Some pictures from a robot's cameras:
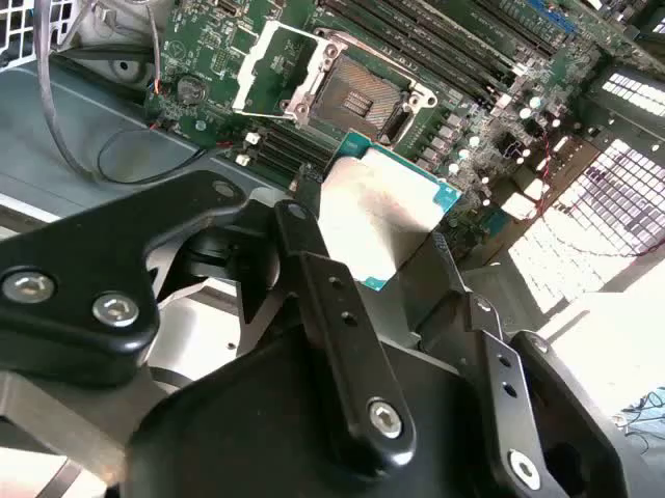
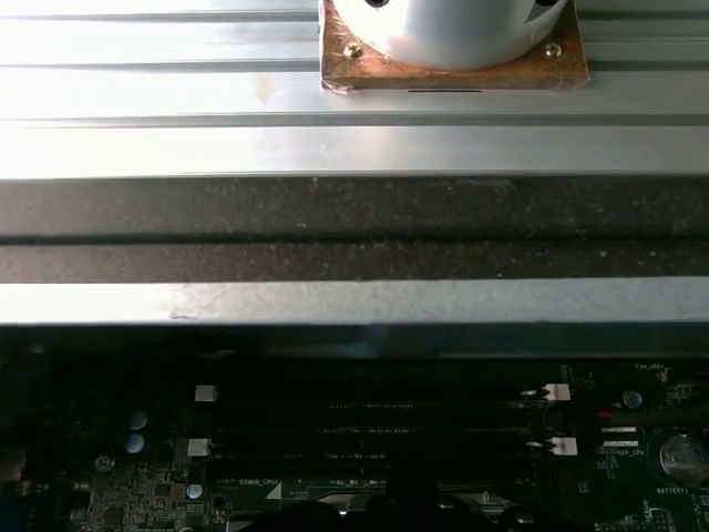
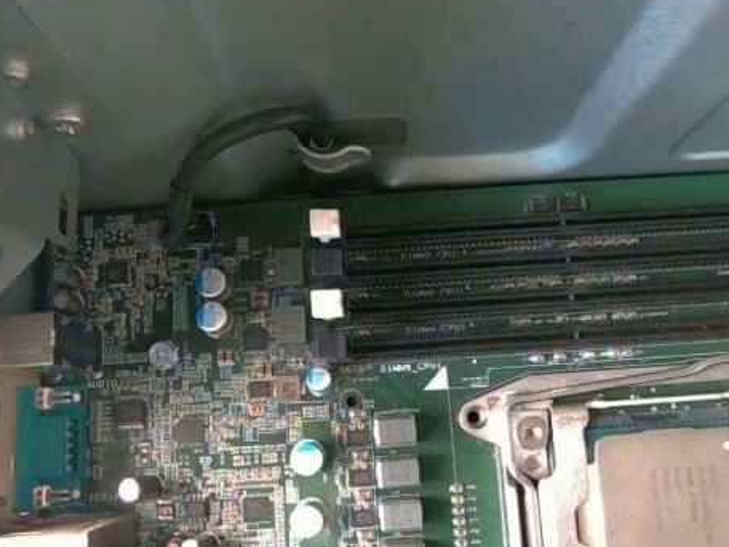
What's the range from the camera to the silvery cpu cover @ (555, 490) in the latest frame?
Around 15.3 cm.
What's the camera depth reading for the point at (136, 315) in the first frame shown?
Around 6.6 cm.
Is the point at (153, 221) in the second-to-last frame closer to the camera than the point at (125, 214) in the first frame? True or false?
True.
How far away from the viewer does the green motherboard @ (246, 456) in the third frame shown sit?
Around 16.2 cm.
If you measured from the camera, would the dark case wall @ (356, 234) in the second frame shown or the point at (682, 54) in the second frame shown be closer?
The dark case wall @ (356, 234) in the second frame shown.
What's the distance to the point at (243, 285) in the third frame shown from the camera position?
Around 17.2 cm.
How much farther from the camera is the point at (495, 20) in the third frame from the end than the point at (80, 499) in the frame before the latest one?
9.4 cm.
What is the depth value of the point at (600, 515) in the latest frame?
Around 15.1 cm.
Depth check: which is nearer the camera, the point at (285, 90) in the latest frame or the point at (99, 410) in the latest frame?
The point at (285, 90) in the latest frame.
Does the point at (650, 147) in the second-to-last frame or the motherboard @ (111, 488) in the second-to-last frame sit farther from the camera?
The point at (650, 147) in the second-to-last frame.
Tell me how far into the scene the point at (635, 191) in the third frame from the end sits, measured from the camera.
Around 25.6 cm.
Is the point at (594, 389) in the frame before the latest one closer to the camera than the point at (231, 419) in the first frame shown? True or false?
False.
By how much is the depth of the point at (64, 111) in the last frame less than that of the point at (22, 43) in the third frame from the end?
12.5 cm.
